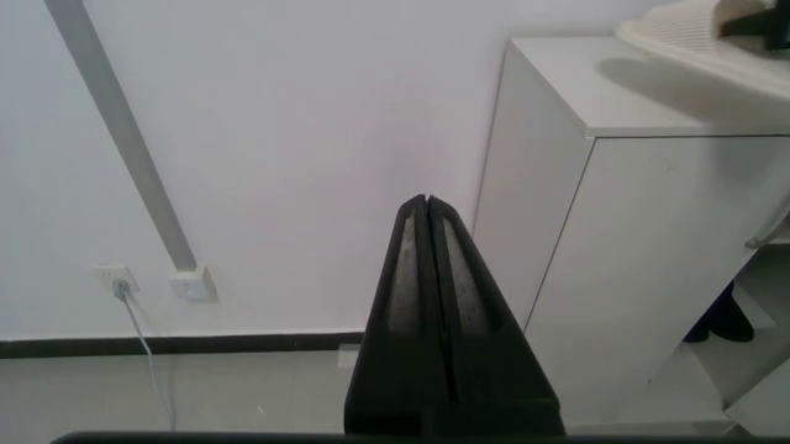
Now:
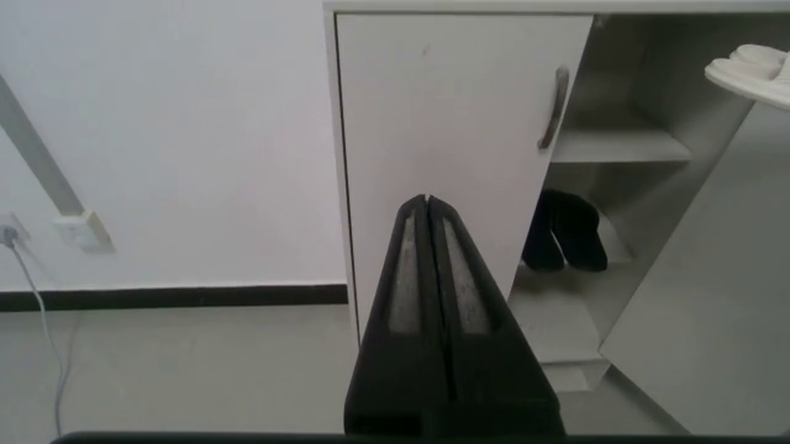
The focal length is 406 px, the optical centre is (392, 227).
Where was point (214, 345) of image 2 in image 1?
[317, 391]
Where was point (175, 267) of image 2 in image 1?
[278, 314]
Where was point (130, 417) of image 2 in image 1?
out of view
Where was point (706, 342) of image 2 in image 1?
out of view
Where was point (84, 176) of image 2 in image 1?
[204, 236]
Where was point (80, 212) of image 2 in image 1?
[194, 267]
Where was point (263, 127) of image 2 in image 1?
[392, 188]
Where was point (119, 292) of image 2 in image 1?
[218, 338]
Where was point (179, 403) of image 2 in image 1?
out of view
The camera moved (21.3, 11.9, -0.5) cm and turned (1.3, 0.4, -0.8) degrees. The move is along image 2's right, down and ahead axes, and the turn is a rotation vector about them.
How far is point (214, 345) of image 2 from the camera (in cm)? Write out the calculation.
Same point in image 1: (317, 391)
Lens distortion: small
With the camera's turn undone = (317, 391) rotated by (-1.3, -0.4, 0.8) degrees = (311, 401)
Disparity in x = 311 - 214 = 97 px
Pixels from centre = 311 - 392 = -81 px
Depth = (focal length * move right - pixels from centre * move ahead) / disparity = (406 * 21.3 - (-81) * (-0.5)) / 97 = (8647.8 - 40.5) / 97 = 8607.3 / 97 = 88.7 cm
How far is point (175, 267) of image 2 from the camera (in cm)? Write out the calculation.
Same point in image 1: (278, 314)
Lens distortion: small
With the camera's turn undone = (278, 314) rotated by (-1.3, -0.4, 0.8) degrees = (273, 322)
Disparity in x = 273 - 175 = 98 px
Pixels from centre = 273 - 392 = -119 px
Depth = (focal length * move right - pixels from centre * move ahead) / disparity = (406 * 21.3 - (-119) * (-0.5)) / 98 = (8647.8 - 59.5) / 98 = 8588.3 / 98 = 87.6 cm
